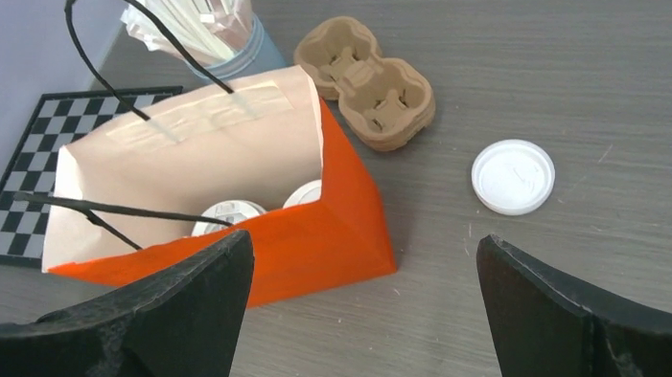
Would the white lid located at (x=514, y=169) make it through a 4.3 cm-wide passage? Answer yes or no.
No
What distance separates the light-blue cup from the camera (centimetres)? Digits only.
51.3
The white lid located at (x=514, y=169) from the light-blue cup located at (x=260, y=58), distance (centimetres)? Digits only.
33.8
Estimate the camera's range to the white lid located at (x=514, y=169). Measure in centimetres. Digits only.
49.2
